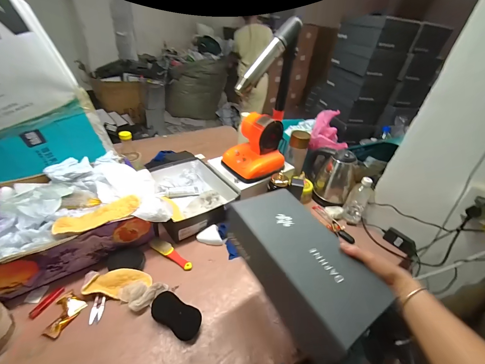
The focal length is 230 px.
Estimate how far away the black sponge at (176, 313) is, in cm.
56.5
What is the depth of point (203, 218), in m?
0.842
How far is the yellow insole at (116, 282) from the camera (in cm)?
61.1
